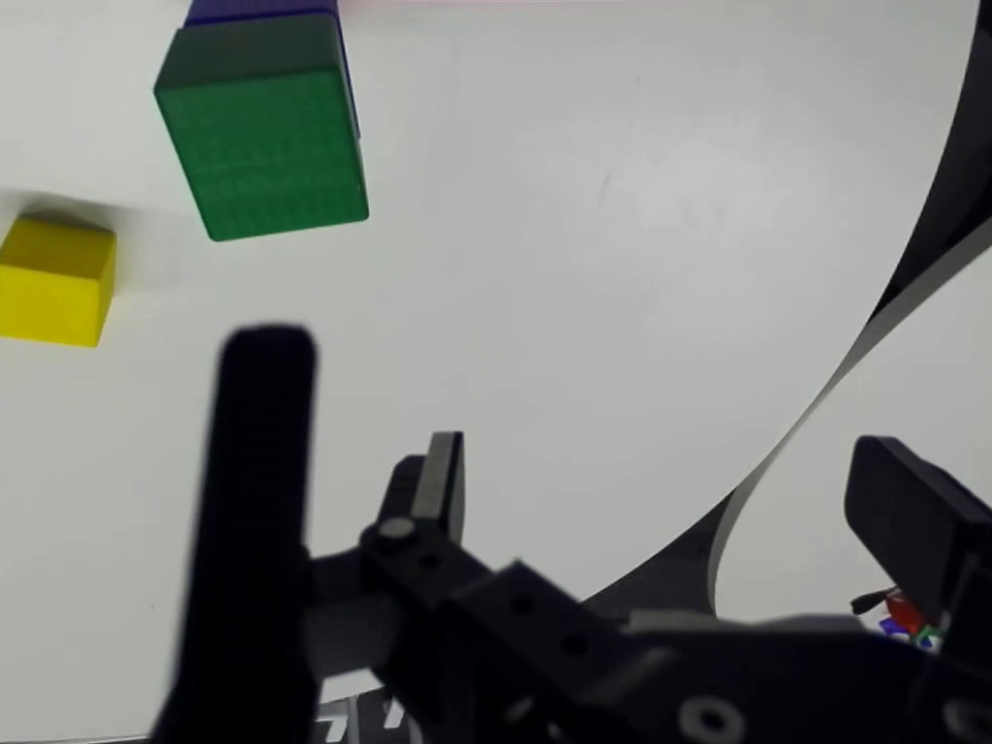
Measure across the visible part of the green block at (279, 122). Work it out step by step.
True span ≈ 4.9 cm
Edge pixels: (173, 139), (351, 111)
Span in the image = √((351 − 173)² + (139 − 111)²) = 180 px
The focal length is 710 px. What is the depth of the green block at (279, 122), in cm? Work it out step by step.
Distance from the camera = focal length × true span ÷ span in the image = 710 × 4.9 ÷ 180 = 19.3 cm
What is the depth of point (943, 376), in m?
0.712
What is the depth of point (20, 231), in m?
0.389
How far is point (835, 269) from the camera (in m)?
0.579
